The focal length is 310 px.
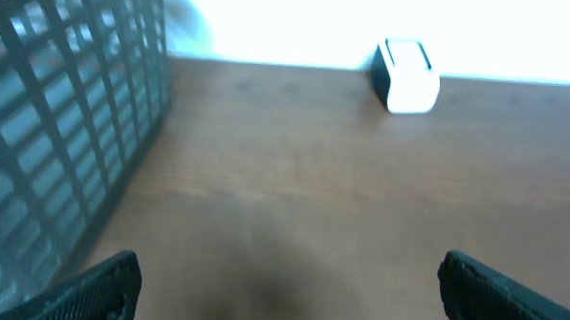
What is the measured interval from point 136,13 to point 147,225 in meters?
0.21

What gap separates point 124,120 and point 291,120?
24.9 cm

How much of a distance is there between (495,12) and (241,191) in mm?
582

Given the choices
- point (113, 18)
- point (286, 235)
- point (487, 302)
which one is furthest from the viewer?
point (286, 235)

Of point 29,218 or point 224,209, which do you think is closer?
point 29,218

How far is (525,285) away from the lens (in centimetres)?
31.6

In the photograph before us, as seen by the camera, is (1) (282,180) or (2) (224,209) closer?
(2) (224,209)

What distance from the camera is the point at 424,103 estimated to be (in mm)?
528

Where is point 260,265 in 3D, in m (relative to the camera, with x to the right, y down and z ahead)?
(-0.024, 0.105, 0.309)

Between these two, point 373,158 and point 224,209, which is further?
point 373,158

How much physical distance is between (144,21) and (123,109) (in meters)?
0.09

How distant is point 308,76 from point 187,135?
271 millimetres

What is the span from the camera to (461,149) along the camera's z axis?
474mm

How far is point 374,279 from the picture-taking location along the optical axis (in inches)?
12.13

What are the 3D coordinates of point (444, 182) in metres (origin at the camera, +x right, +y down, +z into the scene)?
(0.215, 0.031, 0.416)

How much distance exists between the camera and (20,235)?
0.20 metres

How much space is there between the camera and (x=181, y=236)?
1.068 feet

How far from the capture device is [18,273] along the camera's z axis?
0.678ft

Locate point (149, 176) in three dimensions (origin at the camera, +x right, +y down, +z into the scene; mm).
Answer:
(-167, 20, 383)

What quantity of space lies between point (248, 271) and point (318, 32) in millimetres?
465

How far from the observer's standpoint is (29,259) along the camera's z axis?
212 millimetres

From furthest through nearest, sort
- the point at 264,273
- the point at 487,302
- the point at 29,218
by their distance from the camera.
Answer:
the point at 264,273, the point at 29,218, the point at 487,302

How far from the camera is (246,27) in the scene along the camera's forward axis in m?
0.58
